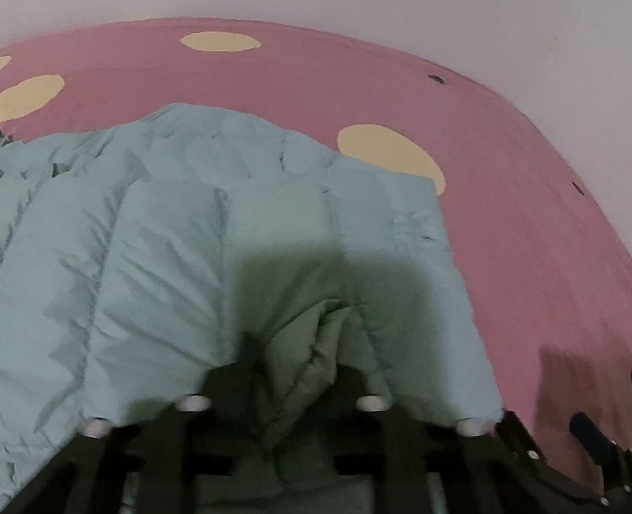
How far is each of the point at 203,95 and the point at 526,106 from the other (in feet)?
2.977

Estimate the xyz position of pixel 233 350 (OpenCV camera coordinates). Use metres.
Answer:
(-0.029, 0.034, 0.111)

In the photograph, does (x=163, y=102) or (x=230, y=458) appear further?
(x=163, y=102)

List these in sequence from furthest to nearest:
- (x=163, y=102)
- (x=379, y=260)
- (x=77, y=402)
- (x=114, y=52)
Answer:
(x=114, y=52) → (x=163, y=102) → (x=379, y=260) → (x=77, y=402)

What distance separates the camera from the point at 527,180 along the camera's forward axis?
0.375 m

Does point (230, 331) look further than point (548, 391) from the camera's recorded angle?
No

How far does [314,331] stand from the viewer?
0.380 feet

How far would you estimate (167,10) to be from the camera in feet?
1.351

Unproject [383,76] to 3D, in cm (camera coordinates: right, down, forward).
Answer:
(10.6, -26.6, 42.2)

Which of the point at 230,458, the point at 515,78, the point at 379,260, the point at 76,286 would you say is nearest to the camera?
the point at 230,458

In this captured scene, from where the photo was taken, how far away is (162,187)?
0.149 metres

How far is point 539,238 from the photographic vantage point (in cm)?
29.1

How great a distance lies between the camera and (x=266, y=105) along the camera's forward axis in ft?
0.900

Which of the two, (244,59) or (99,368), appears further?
(244,59)

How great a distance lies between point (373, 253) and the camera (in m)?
0.165

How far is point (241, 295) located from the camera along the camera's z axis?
0.126 metres

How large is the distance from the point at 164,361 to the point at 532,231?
1.155 feet

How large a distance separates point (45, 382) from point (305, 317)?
0.340 ft

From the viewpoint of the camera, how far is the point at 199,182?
0.526 feet

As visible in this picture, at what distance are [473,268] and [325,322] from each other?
15.3cm

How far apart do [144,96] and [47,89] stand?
0.437 ft

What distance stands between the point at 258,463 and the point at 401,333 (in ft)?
0.270

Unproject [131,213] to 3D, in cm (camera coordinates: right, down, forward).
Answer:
(-8.6, -2.1, 13.5)
